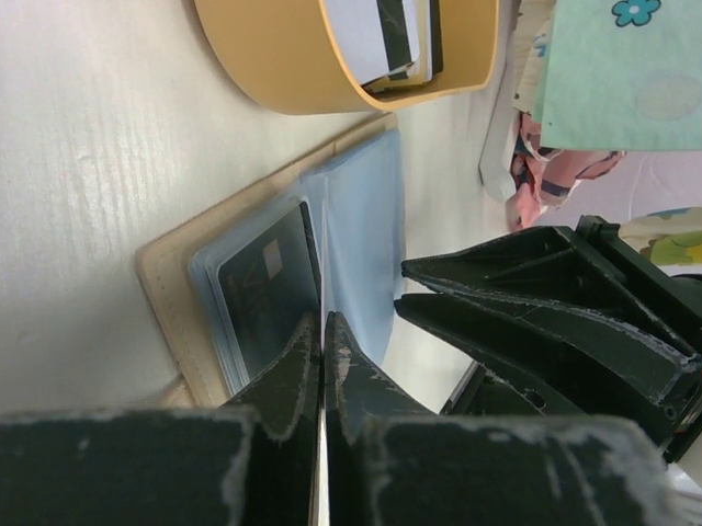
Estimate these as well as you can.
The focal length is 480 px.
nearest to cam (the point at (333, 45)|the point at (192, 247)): point at (333, 45)
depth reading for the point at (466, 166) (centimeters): 38.9
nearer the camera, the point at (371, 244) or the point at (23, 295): point at (23, 295)
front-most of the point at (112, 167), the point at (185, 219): point at (112, 167)
